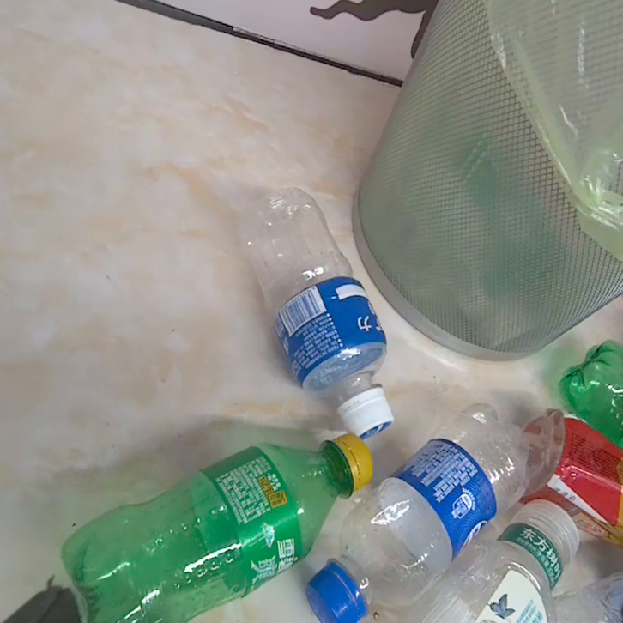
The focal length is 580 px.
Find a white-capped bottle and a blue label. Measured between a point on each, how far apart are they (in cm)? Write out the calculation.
White-capped bottle: at (328, 328), depth: about 34.8 cm
Blue label: at (442, 471), depth: about 33.0 cm
Difference across the image: about 10.1 cm
Depth difference = 34.8 - 33.0 = 1.8 cm
Total distance = sqrt(difference across the image^2 + depth difference^2) = sqrt(10.1^2 + 1.8^2) = 10.3 cm
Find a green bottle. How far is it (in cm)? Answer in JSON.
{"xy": [167, 557], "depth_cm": 25.6}
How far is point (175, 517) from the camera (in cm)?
26.7
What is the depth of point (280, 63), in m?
0.560
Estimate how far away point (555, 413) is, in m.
0.392
